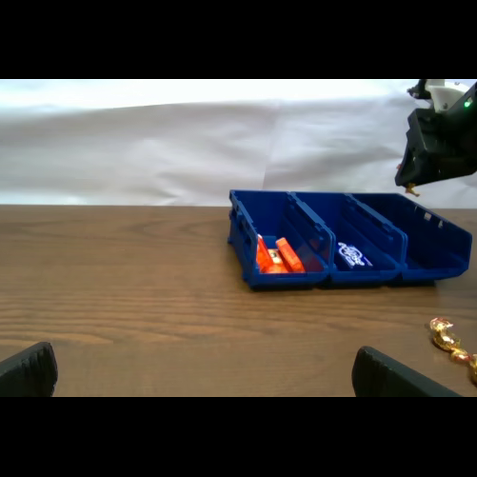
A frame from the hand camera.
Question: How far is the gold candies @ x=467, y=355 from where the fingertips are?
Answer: The gold candies @ x=467, y=355 lies roughly 36.5 cm from the fingertips.

